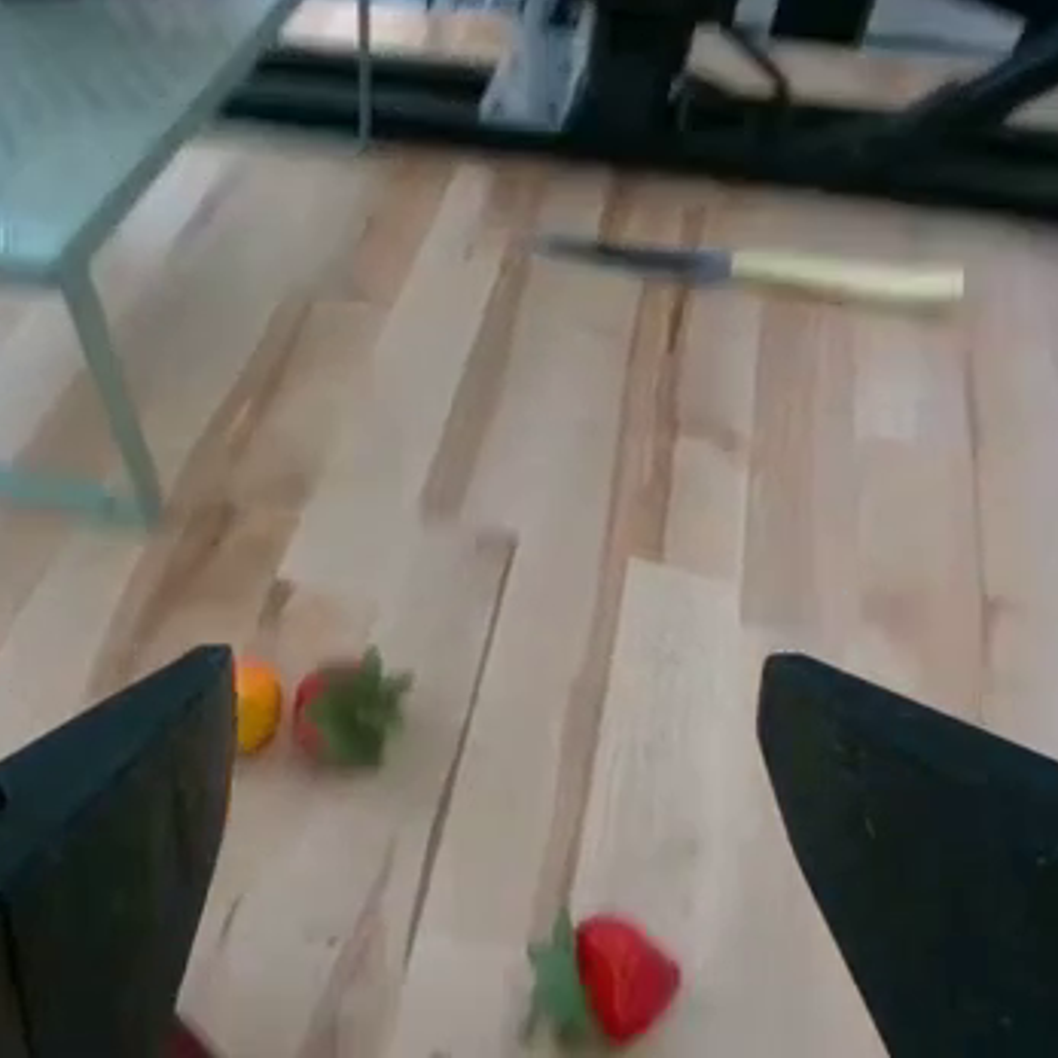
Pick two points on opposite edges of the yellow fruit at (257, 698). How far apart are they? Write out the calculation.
Real span ≈ 2.8 cm
Opposite edges: (257, 663), (257, 748)
Span in pixels = 748 - 663 = 85 px
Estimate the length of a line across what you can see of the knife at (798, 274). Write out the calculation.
Real span ≈ 20.6 cm
Opposite edges: (537, 250), (962, 289)
Span in pixels = √((962 - 537)² + (289 - 250)²) = 427 px
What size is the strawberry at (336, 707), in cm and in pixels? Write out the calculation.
Real span ≈ 3.4 cm
Opposite edges: (297, 707), (400, 707)
Span in pixels = 400 - 297 = 103 px
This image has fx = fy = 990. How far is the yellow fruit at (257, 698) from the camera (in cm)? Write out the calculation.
Distance = focal length · real span / span in pixels = 990 · 2.8 / 85 = 32.6 cm
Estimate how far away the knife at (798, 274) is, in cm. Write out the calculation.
Distance = focal length · real span / span in pixels = 990 · 20.6 / 427 = 47.8 cm
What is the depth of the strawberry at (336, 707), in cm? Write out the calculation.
Distance = focal length · real span / span in pixels = 990 · 3.4 / 103 = 32.7 cm
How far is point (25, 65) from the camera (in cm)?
36.8
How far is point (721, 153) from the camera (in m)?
0.544
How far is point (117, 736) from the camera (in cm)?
8.2
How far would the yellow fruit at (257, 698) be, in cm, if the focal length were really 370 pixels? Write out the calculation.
Distance = focal length · real span / span in pixels = 370 · 2.8 / 85 = 12.2 cm
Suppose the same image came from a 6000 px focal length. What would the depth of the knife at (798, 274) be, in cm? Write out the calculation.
Distance = focal length · real span / span in pixels = 6000 · 20.6 / 427 = 289.5 cm
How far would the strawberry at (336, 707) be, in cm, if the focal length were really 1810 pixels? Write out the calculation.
Distance = focal length · real span / span in pixels = 1810 · 3.4 / 103 = 59.7 cm
